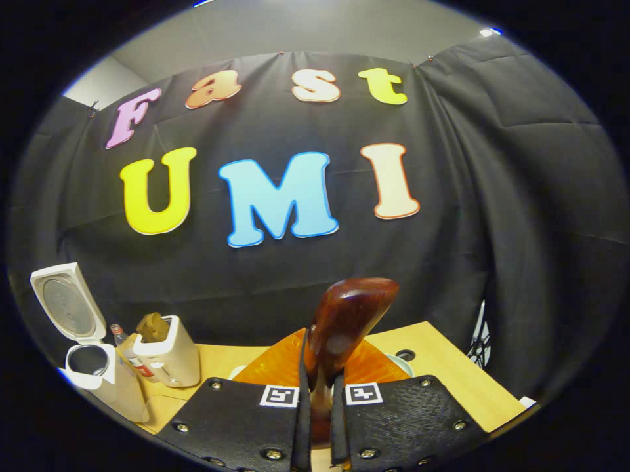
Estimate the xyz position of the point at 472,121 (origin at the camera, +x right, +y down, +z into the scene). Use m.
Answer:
(0.632, -0.532, 0.548)

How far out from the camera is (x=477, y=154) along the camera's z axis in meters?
0.56

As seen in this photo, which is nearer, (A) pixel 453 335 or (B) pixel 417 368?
(B) pixel 417 368

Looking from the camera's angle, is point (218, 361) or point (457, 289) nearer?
point (218, 361)

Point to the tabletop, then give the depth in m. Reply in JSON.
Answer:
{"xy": [455, 373], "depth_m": 0.302}

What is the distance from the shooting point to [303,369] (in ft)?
0.27

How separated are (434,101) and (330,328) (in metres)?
1.11

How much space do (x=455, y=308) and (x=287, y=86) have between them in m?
1.16

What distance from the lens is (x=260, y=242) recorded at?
0.63 m

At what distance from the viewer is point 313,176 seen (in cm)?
64.6

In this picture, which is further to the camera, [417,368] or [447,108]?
[447,108]

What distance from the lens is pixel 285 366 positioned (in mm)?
85

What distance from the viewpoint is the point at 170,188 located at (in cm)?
56.1

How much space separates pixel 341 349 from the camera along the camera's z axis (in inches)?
2.93

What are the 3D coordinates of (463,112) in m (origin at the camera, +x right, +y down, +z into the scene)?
(0.623, -0.602, 0.574)

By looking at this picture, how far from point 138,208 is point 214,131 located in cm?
40.3

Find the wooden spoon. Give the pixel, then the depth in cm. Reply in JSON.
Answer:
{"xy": [347, 321], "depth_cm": 7.0}

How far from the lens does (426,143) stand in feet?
2.25

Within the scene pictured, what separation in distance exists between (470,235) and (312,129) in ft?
2.29
